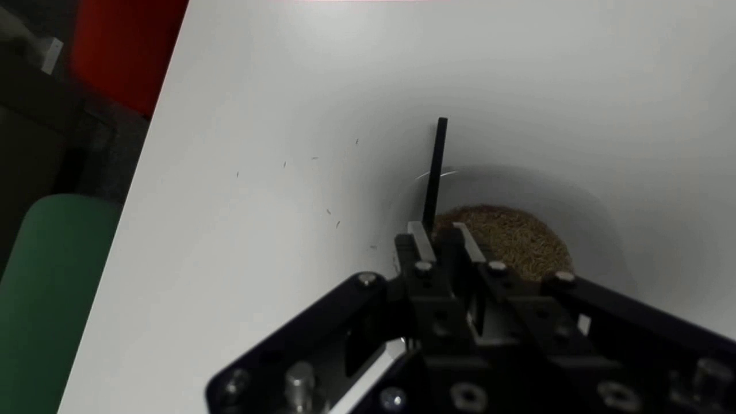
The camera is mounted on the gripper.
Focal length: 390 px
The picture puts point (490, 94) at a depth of 0.440 metres.
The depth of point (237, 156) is 0.502 metres.
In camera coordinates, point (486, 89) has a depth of 0.443 metres.
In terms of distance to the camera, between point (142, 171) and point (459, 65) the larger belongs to point (142, 171).
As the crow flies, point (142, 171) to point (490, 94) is 0.459 metres.
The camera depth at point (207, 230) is 0.479 metres.
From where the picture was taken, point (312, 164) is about 0.471 metres away.
